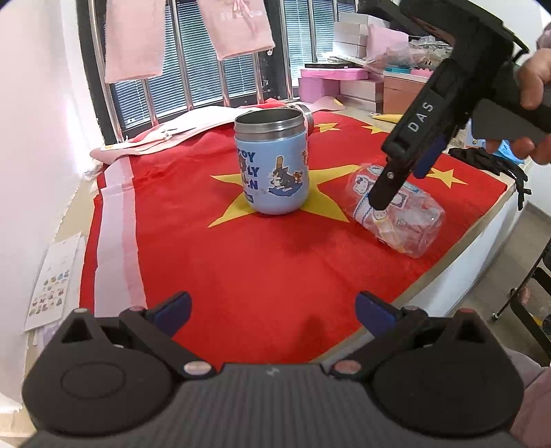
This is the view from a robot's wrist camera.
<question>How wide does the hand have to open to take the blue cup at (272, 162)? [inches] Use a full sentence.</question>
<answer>The breadth of the blue cup at (272, 162) is about 2.9 in.</answer>
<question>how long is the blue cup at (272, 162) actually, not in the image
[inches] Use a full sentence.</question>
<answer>The true length of the blue cup at (272, 162), not its pixel size, is 4.9 in.</answer>
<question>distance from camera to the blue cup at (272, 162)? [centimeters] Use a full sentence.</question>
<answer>The distance between the lens and the blue cup at (272, 162) is 25.6 cm.</answer>
